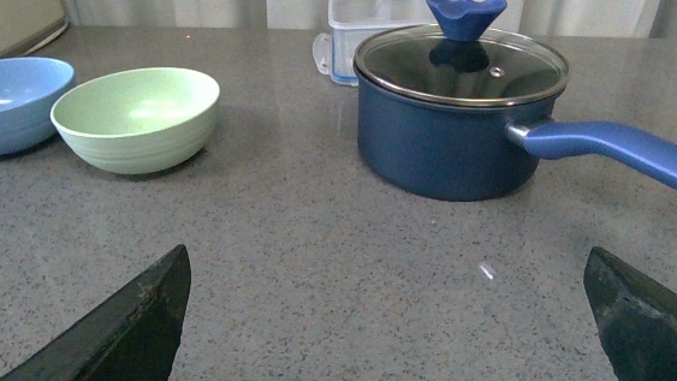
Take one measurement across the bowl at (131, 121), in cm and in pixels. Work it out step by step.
Real span ≈ 12.8 cm
Edges: (52, 120), (215, 120)
Apparent span = 215 - 52 = 163 px
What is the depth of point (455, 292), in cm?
29.7
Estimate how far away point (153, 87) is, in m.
0.467
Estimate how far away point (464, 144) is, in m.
0.345
